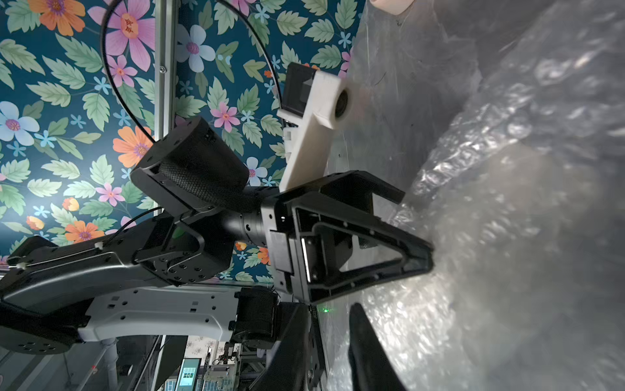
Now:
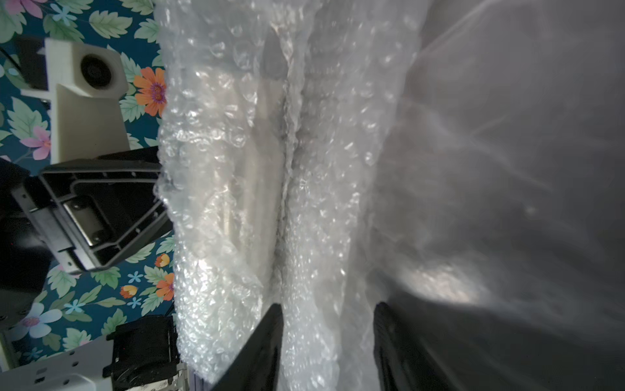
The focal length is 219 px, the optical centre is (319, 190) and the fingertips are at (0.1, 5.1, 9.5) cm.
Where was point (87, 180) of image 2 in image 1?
[328, 224]
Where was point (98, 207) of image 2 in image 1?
[322, 246]
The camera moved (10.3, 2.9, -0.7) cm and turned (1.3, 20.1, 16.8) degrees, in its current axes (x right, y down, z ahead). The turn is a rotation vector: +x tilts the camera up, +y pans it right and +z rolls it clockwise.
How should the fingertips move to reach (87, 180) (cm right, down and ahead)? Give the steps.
Same point in image 1: (328, 224)
Lens distortion: small
Corrected for the turn = (328, 224) rotated by (-1.3, -20.1, -16.8) degrees = (261, 238)
Disparity in x = 261 − 87 = 174 px
Pixels from centre = 261 − 319 = -58 px
Depth = (focal length × move right − pixels from centre × move ahead) / disparity = (219 × 10.3 − (-58) × (-0.7)) / 174 = (2255.7 − 40.6) / 174 = 2215.1 / 174 = 12.7 cm
Right of the camera ≈ -13.6 cm
Down from the camera ≈ -0.5 cm
Offset = (right, down, depth) − fingertips = (-13.6, -0.5, 12.7) − (0.1, 5.1, 9.5) = (-13.7, -5.6, 3.2) cm
Would the fingertips close on that exact spot? no
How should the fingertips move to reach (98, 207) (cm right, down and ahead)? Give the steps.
Same point in image 1: (322, 246)
Lens distortion: small
Corrected for the turn = (322, 246) rotated by (-1.3, -20.1, -16.8) degrees = (262, 262)
Disparity in x = 262 − 98 = 164 px
Pixels from centre = 262 − 319 = -57 px
Depth = (focal length × move right − pixels from centre × move ahead) / disparity = (219 × 10.3 − (-57) × (-0.7)) / 164 = (2255.7 − 39.9) / 164 = 2215.8 / 164 = 13.5 cm
Right of the camera = (x − centre x) × depth / focal length = (98 − 319) × 13.5 / 219 = -13.6 cm
Down from the camera = (y − centre y) × depth / focal length = (207 − 190) × 13.5 / 219 = 1.0 cm
Offset = (right, down, depth) − fingertips = (-13.6, 1.0, 13.5) − (0.1, 5.1, 9.5) = (-13.7, -4.1, 4.0) cm
Would the fingertips close on that exact spot? no
